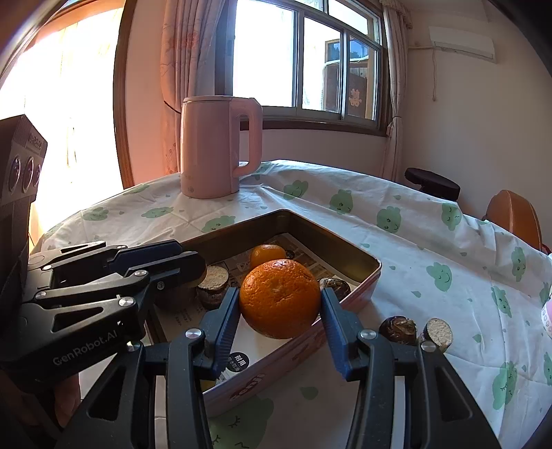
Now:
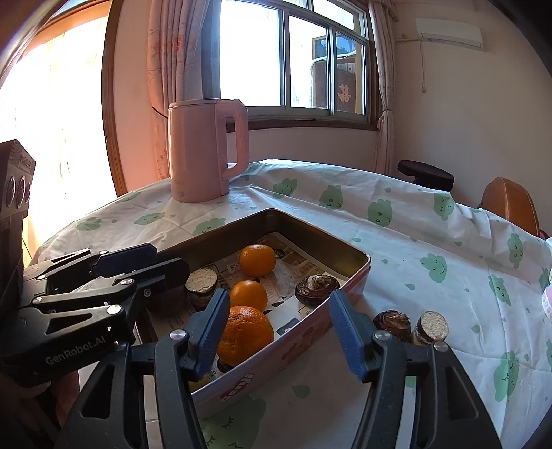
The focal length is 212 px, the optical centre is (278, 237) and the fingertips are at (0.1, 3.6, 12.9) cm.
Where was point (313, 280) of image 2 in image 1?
[325, 283]
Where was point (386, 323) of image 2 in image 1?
[393, 328]
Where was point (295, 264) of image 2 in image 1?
[305, 265]
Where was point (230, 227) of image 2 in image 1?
[242, 225]
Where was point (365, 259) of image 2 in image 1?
[376, 265]
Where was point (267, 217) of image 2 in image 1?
[278, 218]
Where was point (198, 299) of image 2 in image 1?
[208, 297]
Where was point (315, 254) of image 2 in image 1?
[325, 257]
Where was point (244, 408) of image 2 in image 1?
[250, 408]
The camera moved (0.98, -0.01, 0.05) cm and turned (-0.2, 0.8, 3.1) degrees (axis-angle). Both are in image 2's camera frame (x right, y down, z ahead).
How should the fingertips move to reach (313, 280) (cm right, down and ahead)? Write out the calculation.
Match in image 1: (325, 283)
Lens distortion: too large to triangulate
Depth by eye ~ 18.7 cm
Right of the camera = (x - centre x) * depth / focal length = (313 - 278) * 18.7 / 212 = 3.1 cm
Down from the camera = (y - centre y) * depth / focal length = (280 - 237) * 18.7 / 212 = 3.8 cm
Offset = (right, down, depth) - fingertips = (3.1, 3.8, 18.7) - (0.1, 3.6, 12.9) = (3.0, 0.2, 5.8) cm
Between the fingers? no
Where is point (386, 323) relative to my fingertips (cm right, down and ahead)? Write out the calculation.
Match in image 1: (393, 328)
Lens distortion: too large to triangulate
Depth by eye ~ 14.8 cm
Right of the camera ~ 8.8 cm
Down from the camera ~ 7.0 cm
Offset = (right, down, depth) - fingertips = (8.8, 7.0, 14.8) - (0.1, 3.6, 12.9) = (8.7, 3.4, 1.9) cm
Between the fingers? no
